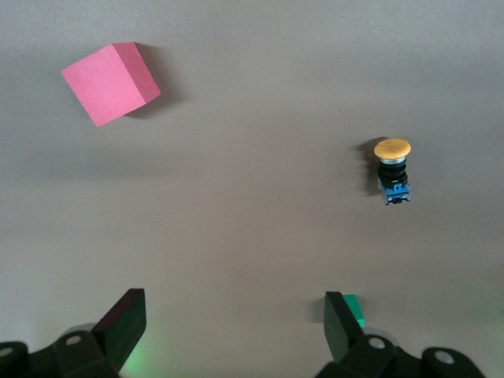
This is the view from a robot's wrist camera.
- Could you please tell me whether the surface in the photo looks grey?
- Yes, the surface looks grey.
- What is the up/down distance the TCP must travel in the tool frame to align with the button at (393, 170) (centimeters)? Format: JSON Positive means up.
- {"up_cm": 7.1}
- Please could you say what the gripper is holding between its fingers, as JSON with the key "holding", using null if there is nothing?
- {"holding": null}
- Going by the picture from the wrist, should the gripper shift up or shift down to point at the red cube at (111, 83)? Format: JSON
- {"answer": "up"}
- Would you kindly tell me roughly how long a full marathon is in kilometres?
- About 42 kilometres
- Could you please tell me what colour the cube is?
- The cube is pink.
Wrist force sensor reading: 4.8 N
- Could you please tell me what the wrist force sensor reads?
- 4.8 N
- State the lateral offset of the red cube at (111, 83) with respect to the gripper tips. Report lengths in centimeters. Format: JSON Positive means left.
- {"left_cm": 12.5}
